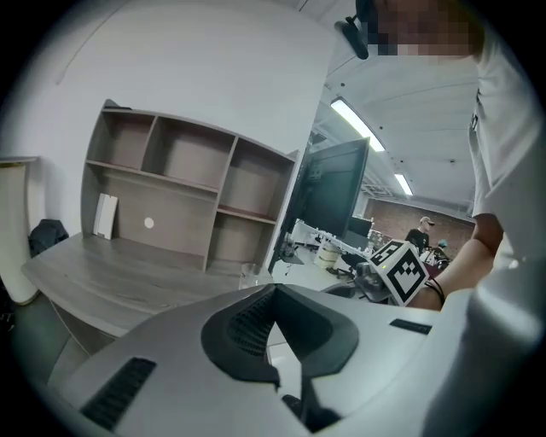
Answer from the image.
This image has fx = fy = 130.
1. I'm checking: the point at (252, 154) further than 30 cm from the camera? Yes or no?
yes
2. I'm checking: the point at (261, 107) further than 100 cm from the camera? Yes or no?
no
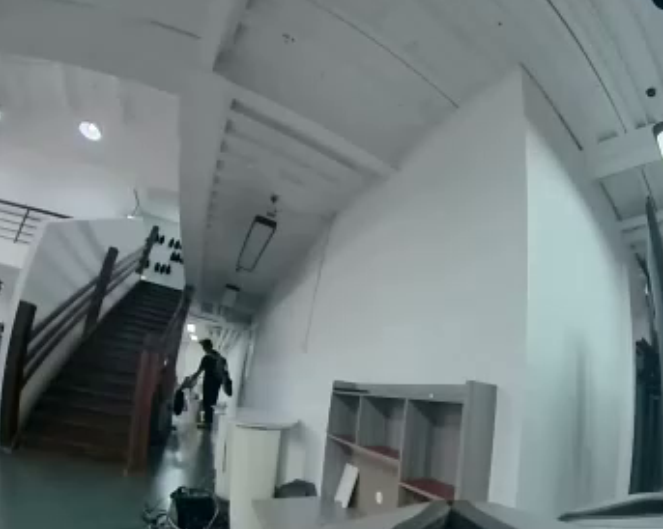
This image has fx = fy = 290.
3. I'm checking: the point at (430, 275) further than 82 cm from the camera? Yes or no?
yes
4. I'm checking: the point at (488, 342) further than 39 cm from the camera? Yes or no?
yes
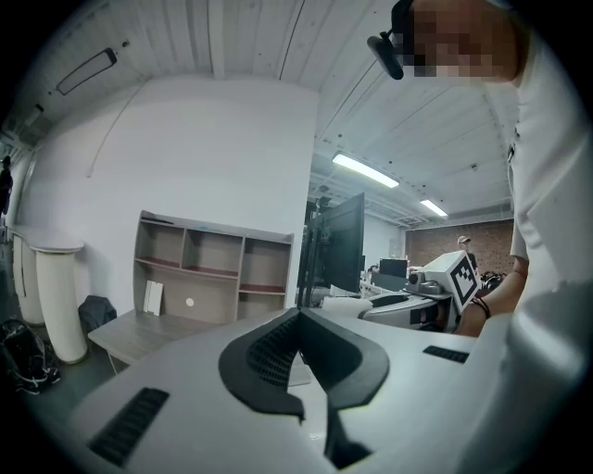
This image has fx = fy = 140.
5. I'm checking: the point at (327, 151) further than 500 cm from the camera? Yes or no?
no
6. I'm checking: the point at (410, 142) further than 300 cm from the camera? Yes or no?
no
